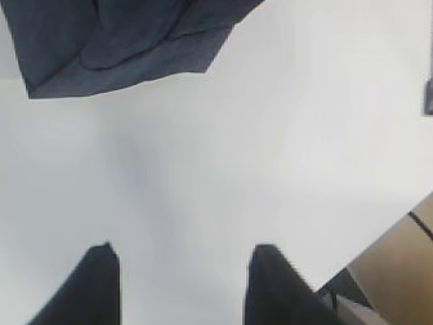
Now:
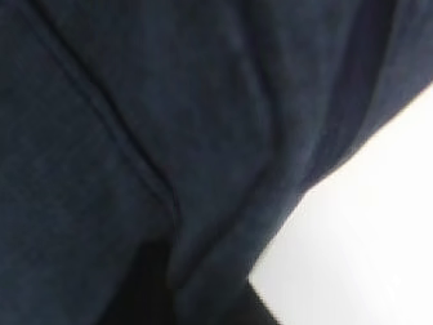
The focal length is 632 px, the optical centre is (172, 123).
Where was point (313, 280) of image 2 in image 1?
[221, 117]
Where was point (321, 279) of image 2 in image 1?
[226, 118]
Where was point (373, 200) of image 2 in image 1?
[271, 83]
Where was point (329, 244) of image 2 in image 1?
[236, 101]
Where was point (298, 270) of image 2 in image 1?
[214, 109]
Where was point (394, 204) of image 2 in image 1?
[283, 89]
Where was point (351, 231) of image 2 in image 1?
[252, 97]
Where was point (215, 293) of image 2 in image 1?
on the gripper
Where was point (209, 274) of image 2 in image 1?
on the gripper
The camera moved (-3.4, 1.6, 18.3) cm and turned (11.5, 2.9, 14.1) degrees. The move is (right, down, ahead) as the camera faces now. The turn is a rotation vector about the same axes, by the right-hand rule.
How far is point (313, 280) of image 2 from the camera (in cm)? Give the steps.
Same point in image 1: (221, 117)
Lens distortion: small
With the camera's turn undone = (221, 117) rotated by (-11.5, -2.9, -14.1) degrees = (202, 236)
Shift in x = 202 - 313 = -111 px
Pixels from centre = 202 - 172 = 30 px
Depth = (focal length * move right - pixels from centre * move ahead) / shift = (632 * (-3.4) - 30 * 18.3) / (-111) = (-2148.8 - 549) / (-111) = -2697.8 / (-111) = 24.3 cm
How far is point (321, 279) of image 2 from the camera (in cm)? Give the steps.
Same point in image 1: (226, 118)
Lens distortion: small
With the camera's turn undone = (226, 118) rotated by (-11.5, -2.9, -14.1) degrees = (208, 236)
Shift in x = 208 - 321 = -113 px
Pixels from centre = 208 - 172 = 36 px
Depth = (focal length * move right - pixels from centre * move ahead) / shift = (632 * (-3.4) - 36 * 18.3) / (-113) = (-2148.8 - 658.8) / (-113) = -2807.6 / (-113) = 24.8 cm
